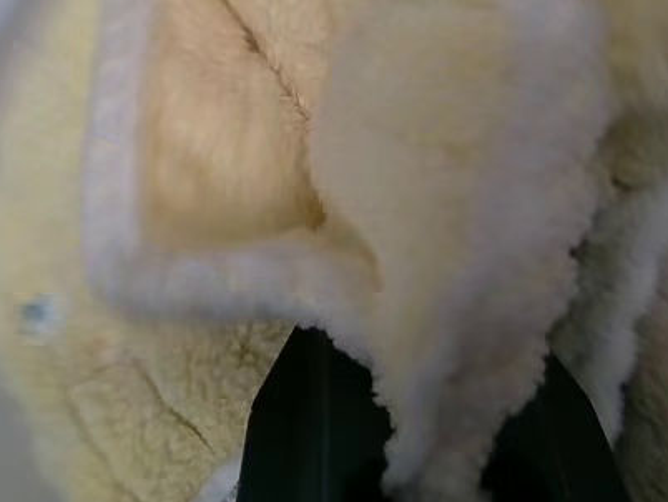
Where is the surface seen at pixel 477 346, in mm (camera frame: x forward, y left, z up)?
(62, -13, -9)

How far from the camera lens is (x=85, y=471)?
106mm

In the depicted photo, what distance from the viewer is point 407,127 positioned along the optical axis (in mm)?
61

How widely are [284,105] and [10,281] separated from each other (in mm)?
58

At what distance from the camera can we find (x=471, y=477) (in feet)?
0.207

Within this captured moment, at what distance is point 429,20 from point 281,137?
0.028 metres

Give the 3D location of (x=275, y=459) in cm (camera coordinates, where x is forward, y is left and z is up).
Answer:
(6.1, 0.5, -1.9)

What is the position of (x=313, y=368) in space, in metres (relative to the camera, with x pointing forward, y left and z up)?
(0.064, 0.002, -0.011)

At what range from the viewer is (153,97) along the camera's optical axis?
0.086 metres

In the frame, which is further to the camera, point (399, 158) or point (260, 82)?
point (260, 82)

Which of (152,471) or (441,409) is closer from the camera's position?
(441,409)

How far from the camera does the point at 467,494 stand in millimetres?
63

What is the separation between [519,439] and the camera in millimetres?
62

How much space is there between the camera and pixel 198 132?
0.086 meters

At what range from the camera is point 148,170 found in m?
0.086

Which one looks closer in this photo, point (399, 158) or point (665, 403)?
point (399, 158)

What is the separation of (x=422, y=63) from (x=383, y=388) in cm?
3.1

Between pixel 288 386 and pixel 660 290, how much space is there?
0.051 meters

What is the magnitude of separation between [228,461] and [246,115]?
0.051m

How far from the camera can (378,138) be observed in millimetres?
62
